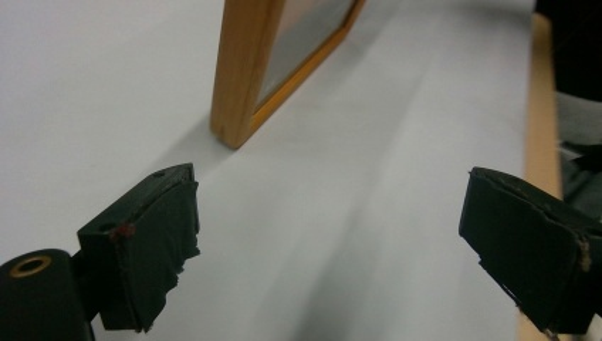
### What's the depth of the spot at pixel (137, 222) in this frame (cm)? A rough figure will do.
approximately 6 centimetres

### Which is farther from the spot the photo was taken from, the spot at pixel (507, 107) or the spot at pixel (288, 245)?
the spot at pixel (507, 107)

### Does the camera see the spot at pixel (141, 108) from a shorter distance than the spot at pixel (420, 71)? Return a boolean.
true

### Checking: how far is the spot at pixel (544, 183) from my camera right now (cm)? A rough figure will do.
approximately 22 centimetres

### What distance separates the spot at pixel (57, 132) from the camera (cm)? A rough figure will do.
approximately 18 centimetres

